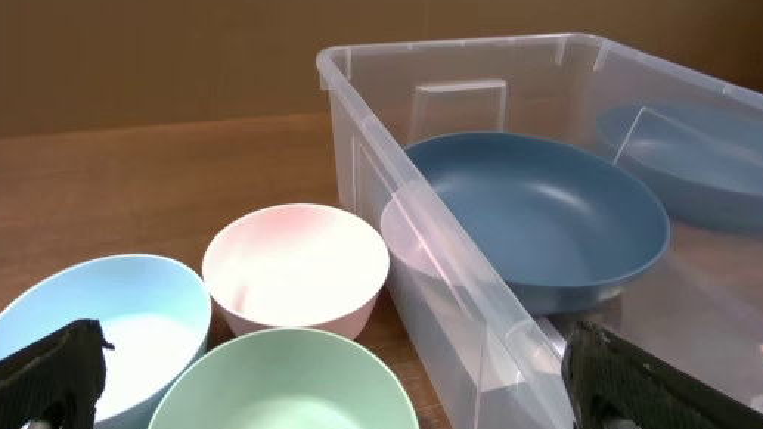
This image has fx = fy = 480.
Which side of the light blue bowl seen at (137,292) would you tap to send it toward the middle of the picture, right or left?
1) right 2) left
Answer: 2)
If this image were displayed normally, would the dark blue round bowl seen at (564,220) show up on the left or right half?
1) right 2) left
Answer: 1)
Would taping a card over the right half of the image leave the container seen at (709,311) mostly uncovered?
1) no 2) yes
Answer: 1)
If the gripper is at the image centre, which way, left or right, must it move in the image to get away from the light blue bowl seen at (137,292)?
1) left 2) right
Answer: 2)
